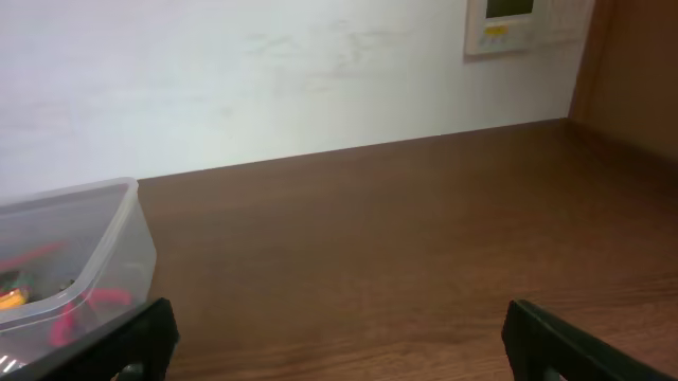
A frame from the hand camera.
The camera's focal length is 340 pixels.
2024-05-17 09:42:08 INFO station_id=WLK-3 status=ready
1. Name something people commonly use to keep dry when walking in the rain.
An umbrella
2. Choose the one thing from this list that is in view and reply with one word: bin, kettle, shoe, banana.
Bin
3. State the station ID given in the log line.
The station ID is WLK-3.
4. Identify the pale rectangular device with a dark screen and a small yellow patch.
It is a control panel mounted on the wall.
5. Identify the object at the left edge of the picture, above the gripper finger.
It is a clear plastic container with a few colorful items inside.
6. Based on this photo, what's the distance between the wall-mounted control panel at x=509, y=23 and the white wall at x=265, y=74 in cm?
40.1
